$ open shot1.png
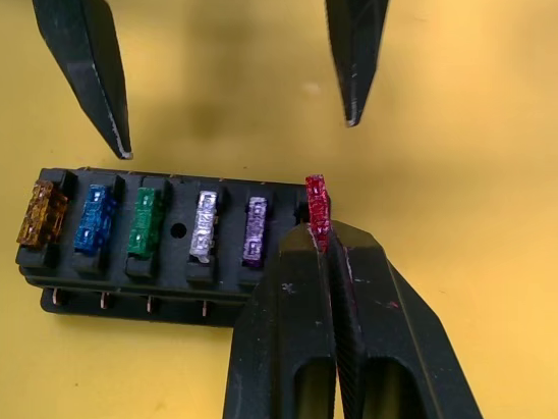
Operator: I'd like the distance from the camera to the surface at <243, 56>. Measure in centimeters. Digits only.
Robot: 17.0
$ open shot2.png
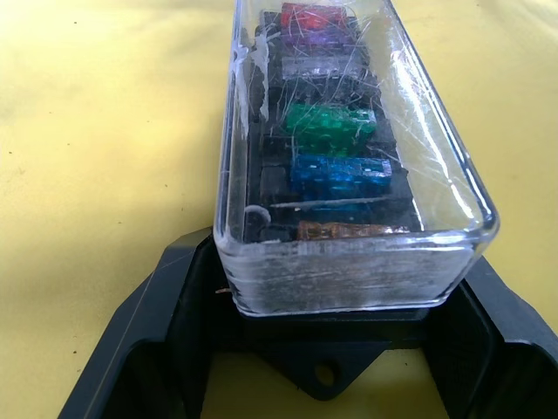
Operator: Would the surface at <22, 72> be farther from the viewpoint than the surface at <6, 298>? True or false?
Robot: True
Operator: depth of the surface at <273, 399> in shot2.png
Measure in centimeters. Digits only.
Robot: 7.7
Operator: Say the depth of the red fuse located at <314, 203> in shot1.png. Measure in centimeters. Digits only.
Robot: 10.4
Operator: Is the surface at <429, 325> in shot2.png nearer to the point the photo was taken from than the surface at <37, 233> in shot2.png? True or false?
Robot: True
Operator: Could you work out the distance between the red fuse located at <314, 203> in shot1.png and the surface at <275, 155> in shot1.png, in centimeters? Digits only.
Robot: 5.7
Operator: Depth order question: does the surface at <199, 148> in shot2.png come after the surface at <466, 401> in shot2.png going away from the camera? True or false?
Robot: True
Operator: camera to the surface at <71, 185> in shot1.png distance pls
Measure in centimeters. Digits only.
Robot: 12.1
